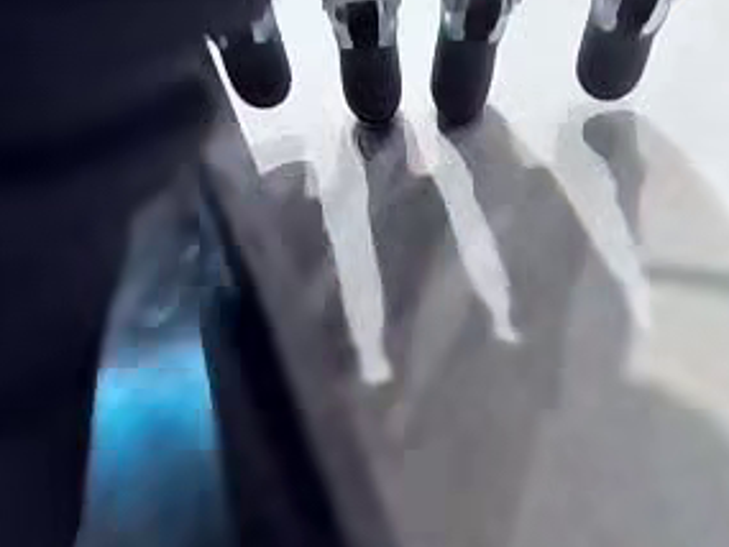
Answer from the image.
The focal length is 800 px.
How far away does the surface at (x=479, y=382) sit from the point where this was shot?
Around 4.0 inches.
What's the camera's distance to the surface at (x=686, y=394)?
Around 3.7 inches.
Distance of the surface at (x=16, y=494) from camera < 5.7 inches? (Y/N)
Y.
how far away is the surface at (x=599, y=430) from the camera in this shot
Around 3.7 inches.
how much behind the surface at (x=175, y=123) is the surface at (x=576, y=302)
Around 1.6 inches.
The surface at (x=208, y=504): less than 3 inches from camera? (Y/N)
N.
